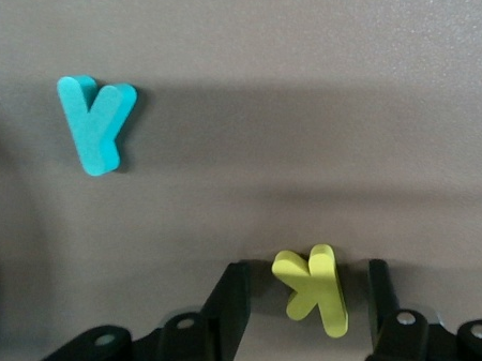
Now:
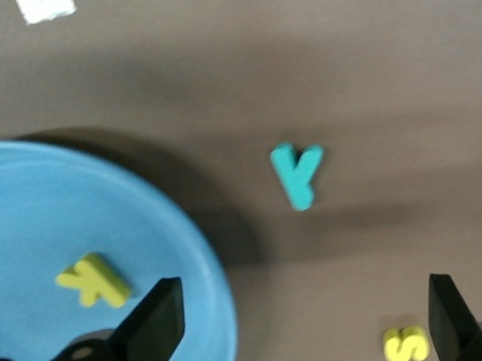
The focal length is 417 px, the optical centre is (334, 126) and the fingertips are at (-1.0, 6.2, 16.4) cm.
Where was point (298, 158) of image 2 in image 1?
[94, 96]
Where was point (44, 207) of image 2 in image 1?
out of view
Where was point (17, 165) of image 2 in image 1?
out of view
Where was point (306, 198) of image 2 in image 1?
[106, 160]
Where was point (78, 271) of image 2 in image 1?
out of view
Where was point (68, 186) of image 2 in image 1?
out of view
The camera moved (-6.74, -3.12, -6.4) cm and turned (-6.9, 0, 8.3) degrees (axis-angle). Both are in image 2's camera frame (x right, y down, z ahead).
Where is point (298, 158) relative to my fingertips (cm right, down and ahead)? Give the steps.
Same point in image 1: (94, 96)
Lens distortion: small
Without the rotation = (94, 96) rotated by (6.9, 0, -8.3) degrees = (86, 81)
Shift in x = 86 - 298 = -212 px
Pixels from centre = 86 - 334 = -248 px
Depth = (focal length * move right - pixels from centre * move ahead) / shift = (417 * (-6.74) - (-248) * (-6.4)) / (-212) = (-2810.58 - 1587.2) / (-212) = -4397.78 / (-212) = 20.7 cm
Right of the camera = (x - centre x) * depth / focal length = (298 - 334) * 20.7 / 417 = -1.8 cm
Down from the camera = (y - centre y) * depth / focal length = (158 - 126) * 20.7 / 417 = 1.6 cm
Offset = (right, down, depth) - fingertips = (-1.8, 1.6, 20.7) - (-1.0, 6.2, 16.4) = (-0.8, -4.6, 4.3) cm
Is that point where the fingertips would close? no
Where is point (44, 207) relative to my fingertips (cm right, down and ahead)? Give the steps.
Same point in image 1: out of view, so can't triangulate
Depth by eye ≈ 21.3 cm
Right of the camera ≈ -15.0 cm
Down from the camera ≈ 4.2 cm
Offset = (right, down, depth) - fingertips = (-15.0, 4.2, 21.3) - (-1.0, 6.2, 16.4) = (-14.0, -2.0, 4.9) cm
Is that point where the fingertips would close? no
